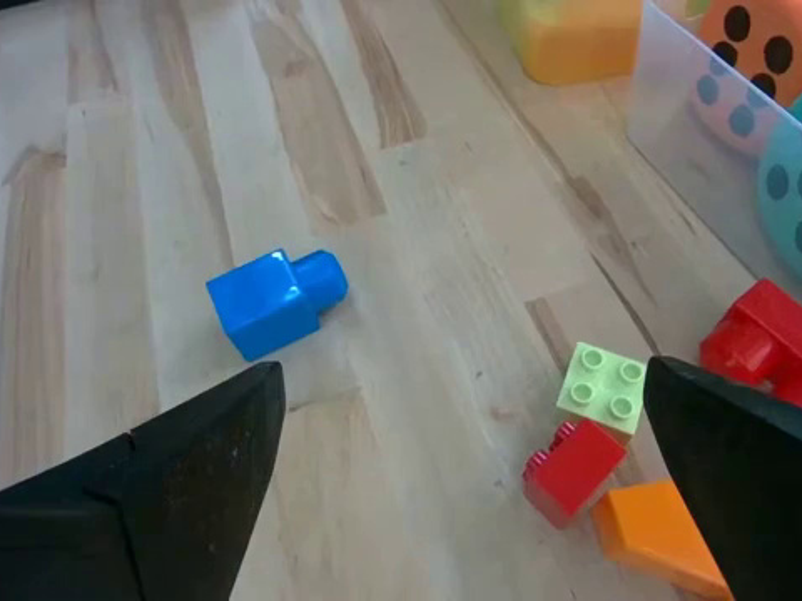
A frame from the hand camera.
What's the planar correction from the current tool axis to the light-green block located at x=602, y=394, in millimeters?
59 mm to the right; 58 mm down
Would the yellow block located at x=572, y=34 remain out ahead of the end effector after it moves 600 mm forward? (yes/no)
No
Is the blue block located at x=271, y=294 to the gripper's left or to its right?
Left
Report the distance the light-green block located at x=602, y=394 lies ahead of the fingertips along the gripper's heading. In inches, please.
3.7 in
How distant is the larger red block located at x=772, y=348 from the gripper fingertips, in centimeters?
16.8 cm
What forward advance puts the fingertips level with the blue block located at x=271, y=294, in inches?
5.1 in
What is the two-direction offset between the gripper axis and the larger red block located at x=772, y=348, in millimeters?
128 mm to the right; 40 mm down
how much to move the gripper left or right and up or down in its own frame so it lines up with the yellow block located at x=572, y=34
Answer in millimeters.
75 mm to the right; 89 mm up
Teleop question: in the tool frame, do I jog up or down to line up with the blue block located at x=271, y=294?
Down
